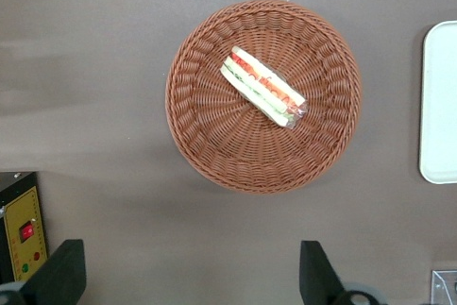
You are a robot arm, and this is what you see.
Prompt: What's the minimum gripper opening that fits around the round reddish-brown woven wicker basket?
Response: 29.2 centimeters

